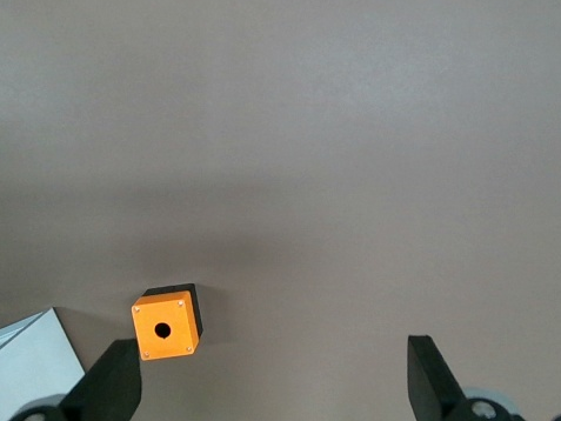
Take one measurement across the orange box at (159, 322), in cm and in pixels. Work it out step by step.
True span ≈ 8.6 cm
Edges: (136, 326), (200, 317)
Span in the image = sqrt((200 - 136)^2 + (326 - 317)^2) = 65 px
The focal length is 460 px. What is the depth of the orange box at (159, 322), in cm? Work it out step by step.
Depth = focal length * true span / span in the image = 460 * 8.6 / 65 = 60.9 cm
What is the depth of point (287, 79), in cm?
62.4
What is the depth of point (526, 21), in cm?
61.4
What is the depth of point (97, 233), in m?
0.653
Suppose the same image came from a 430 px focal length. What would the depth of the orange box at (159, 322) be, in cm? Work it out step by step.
Depth = focal length * true span / span in the image = 430 * 8.6 / 65 = 56.9 cm
